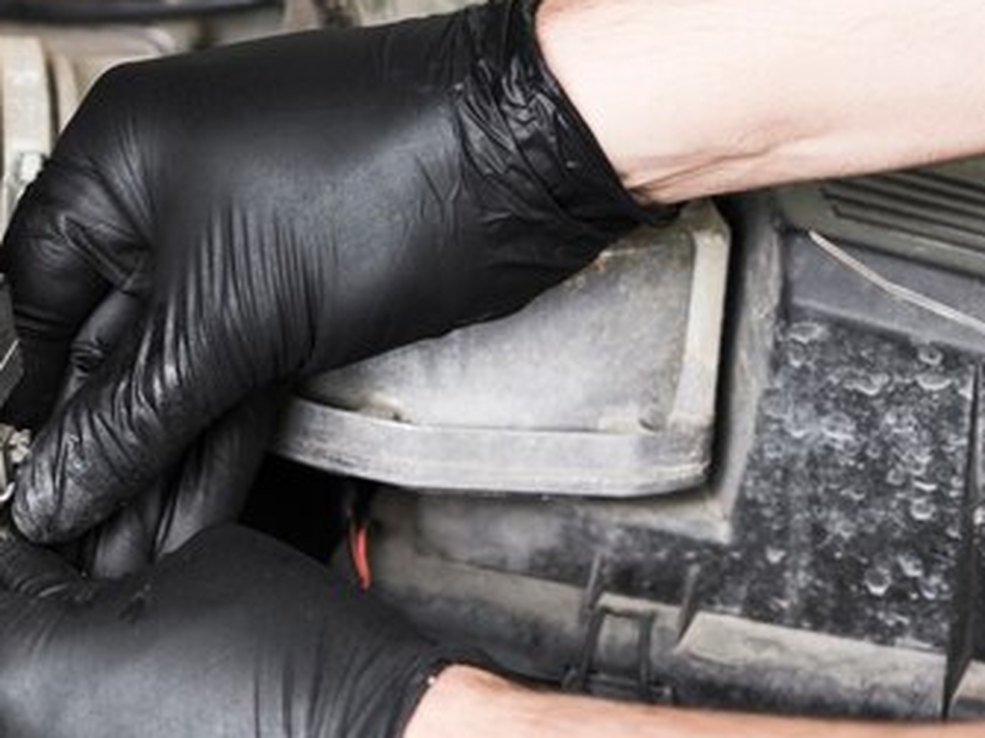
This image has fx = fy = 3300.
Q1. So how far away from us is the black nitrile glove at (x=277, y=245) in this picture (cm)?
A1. The camera sees the black nitrile glove at (x=277, y=245) at a depth of 99.4 cm.

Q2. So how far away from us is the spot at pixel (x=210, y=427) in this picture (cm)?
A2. The camera sees the spot at pixel (x=210, y=427) at a depth of 102.1 cm.

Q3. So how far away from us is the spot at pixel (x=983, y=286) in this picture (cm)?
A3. The camera sees the spot at pixel (x=983, y=286) at a depth of 99.6 cm.

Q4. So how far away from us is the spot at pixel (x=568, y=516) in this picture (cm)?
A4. The camera sees the spot at pixel (x=568, y=516) at a depth of 103.0 cm.

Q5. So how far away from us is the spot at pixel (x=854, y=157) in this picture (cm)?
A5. The camera sees the spot at pixel (x=854, y=157) at a depth of 102.2 cm.

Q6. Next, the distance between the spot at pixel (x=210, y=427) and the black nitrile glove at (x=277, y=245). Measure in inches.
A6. The distance of the spot at pixel (x=210, y=427) from the black nitrile glove at (x=277, y=245) is about 2.5 in.

